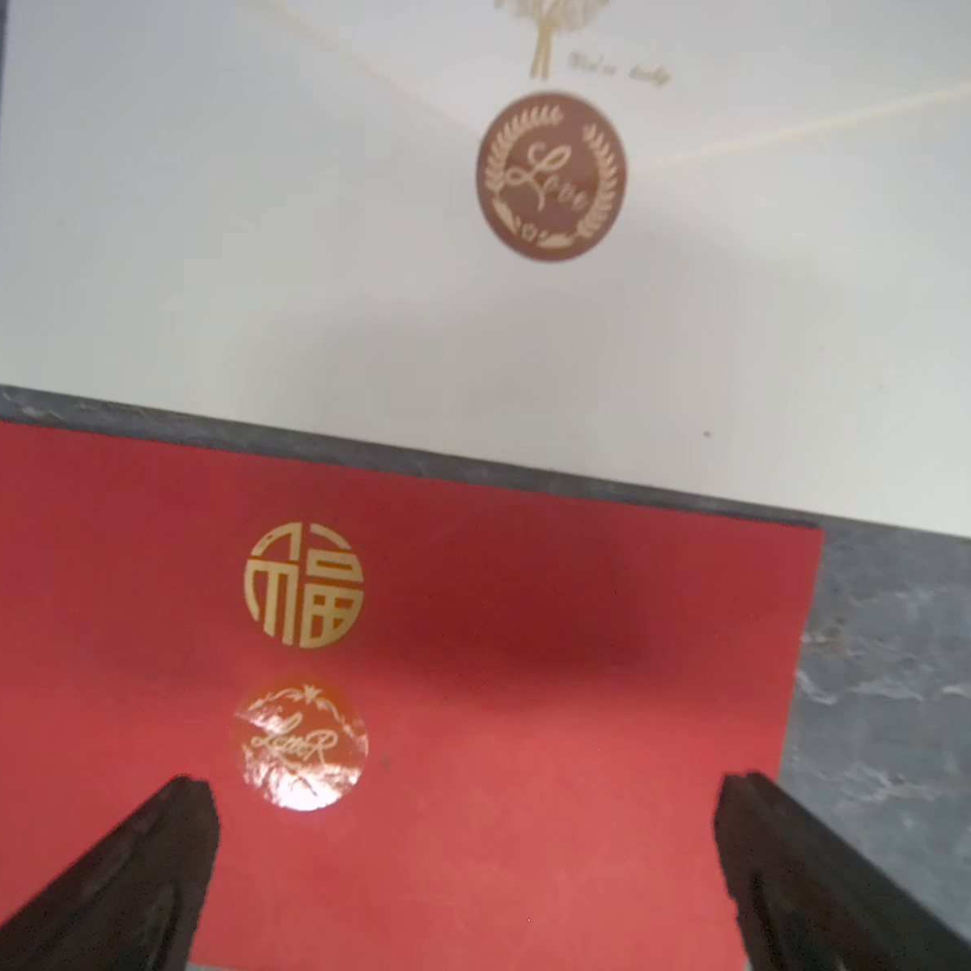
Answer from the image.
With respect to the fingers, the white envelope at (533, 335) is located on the right.
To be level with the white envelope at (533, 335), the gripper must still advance 0.05 m.
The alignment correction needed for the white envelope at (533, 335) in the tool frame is 0.01 m right and 0.06 m up.
